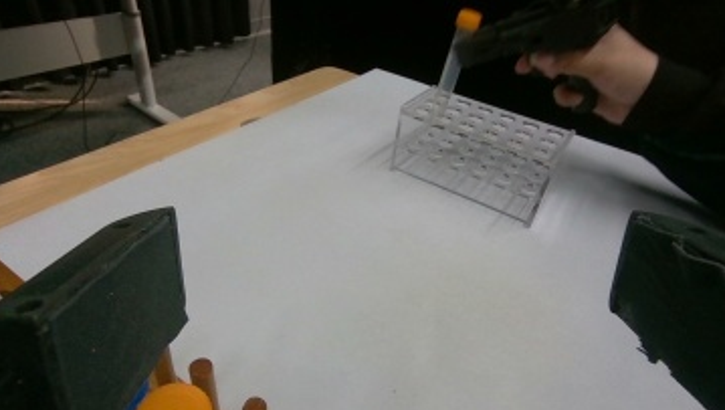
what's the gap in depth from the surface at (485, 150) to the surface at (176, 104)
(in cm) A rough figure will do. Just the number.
152
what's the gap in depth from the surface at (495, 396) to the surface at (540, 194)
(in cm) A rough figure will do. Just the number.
13
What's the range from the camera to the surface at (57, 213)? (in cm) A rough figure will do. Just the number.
37
